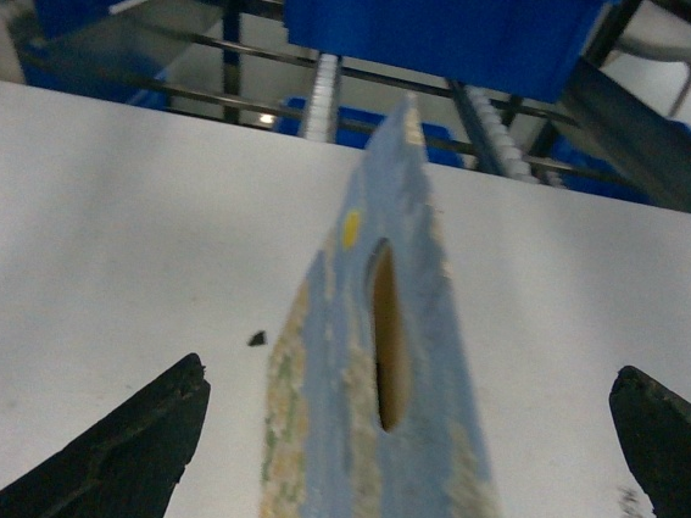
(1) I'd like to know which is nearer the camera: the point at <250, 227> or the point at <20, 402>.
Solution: point at <20, 402>
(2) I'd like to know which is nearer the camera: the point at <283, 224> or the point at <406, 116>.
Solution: point at <406, 116>
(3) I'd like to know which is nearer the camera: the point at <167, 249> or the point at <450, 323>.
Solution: point at <450, 323>
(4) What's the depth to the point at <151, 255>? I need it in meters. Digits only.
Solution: 0.283
